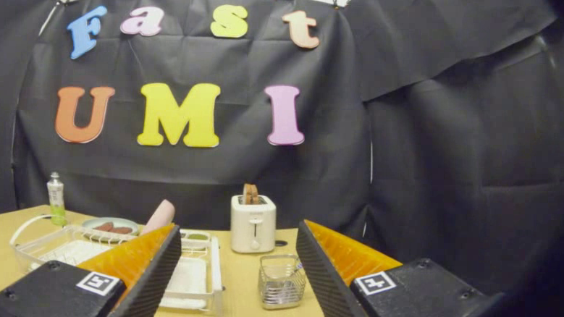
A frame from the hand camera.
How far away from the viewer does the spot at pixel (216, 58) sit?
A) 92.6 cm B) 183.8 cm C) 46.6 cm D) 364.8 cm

A)

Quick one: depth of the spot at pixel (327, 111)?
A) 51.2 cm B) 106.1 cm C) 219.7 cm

B)

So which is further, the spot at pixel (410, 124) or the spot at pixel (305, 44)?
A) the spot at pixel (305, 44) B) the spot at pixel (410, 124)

A)

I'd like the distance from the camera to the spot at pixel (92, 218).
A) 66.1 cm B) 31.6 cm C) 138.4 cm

A)

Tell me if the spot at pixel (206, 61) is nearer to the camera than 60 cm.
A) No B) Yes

A)

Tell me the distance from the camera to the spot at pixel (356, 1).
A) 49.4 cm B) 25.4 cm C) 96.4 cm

C)

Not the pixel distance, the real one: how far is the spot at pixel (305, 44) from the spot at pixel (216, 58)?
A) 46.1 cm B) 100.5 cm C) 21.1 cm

A)

